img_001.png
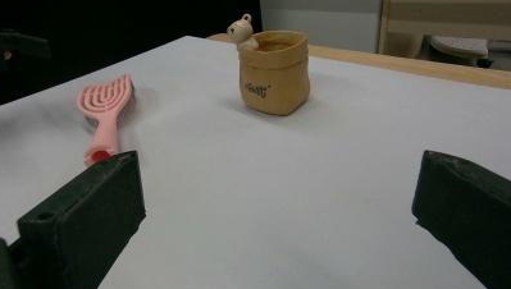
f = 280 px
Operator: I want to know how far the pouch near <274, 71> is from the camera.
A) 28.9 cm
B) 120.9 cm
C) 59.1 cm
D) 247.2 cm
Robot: A
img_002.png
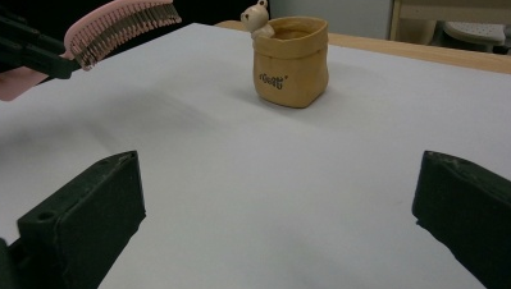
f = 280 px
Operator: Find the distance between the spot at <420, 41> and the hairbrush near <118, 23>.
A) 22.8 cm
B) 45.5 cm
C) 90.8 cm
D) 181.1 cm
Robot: D
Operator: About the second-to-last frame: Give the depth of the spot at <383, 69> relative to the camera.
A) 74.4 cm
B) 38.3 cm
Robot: B
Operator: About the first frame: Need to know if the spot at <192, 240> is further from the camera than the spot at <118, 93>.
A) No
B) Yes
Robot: A
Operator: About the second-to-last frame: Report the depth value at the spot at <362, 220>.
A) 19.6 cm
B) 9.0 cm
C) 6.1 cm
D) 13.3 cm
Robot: A
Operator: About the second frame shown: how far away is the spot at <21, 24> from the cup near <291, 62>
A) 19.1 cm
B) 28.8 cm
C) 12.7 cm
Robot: B
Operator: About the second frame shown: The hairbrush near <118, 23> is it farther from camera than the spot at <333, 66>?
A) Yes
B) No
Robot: B
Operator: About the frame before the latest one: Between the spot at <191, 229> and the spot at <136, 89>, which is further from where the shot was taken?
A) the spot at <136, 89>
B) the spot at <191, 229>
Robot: A
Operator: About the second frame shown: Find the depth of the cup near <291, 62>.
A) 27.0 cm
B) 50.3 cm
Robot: A
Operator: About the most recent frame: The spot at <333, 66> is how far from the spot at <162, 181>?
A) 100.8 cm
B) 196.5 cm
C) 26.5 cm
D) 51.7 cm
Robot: C
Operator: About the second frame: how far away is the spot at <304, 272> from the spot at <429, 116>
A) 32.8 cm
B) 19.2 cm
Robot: B
